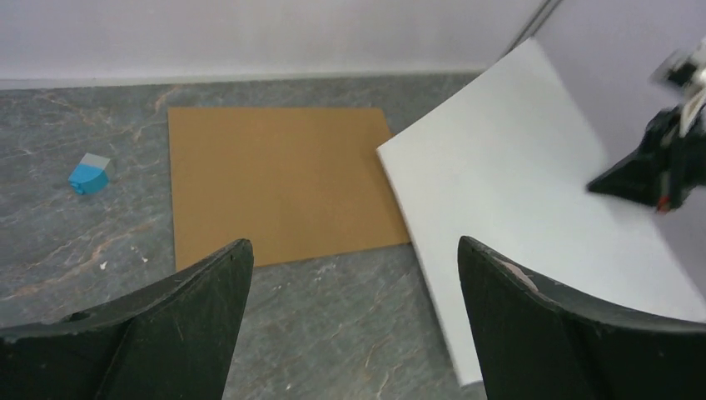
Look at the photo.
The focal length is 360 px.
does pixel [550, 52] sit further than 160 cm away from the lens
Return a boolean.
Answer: False
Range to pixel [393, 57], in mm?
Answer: Somewhere near 825 mm.
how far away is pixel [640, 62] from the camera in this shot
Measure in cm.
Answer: The depth is 70.4 cm.
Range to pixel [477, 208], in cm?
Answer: It's roughly 54.5 cm from the lens.
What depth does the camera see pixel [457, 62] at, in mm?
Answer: 919 mm or so.
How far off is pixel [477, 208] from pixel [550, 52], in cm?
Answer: About 56.3 cm, straight-line.
